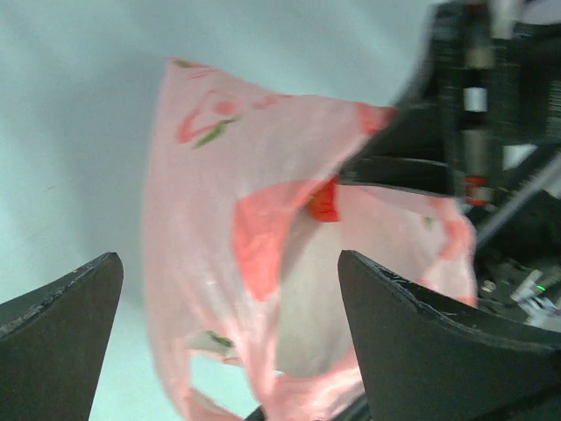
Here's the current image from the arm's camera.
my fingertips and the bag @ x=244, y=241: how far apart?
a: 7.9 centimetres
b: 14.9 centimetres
a: 7.9 centimetres
